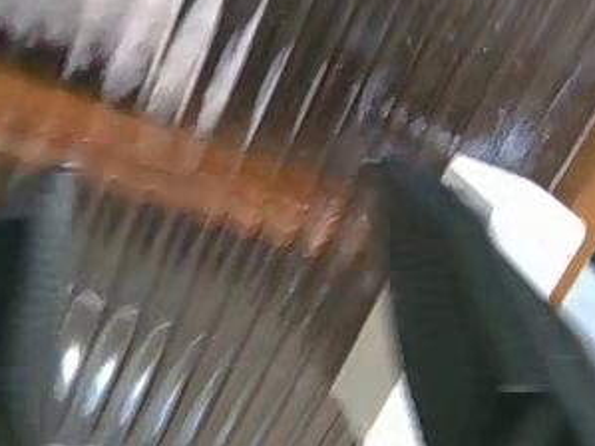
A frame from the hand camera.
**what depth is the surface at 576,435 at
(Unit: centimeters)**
7.4 cm

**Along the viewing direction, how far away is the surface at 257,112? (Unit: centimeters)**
17.6 cm

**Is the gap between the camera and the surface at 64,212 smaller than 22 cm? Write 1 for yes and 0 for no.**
1

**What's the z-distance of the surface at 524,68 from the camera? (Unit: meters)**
0.186 m

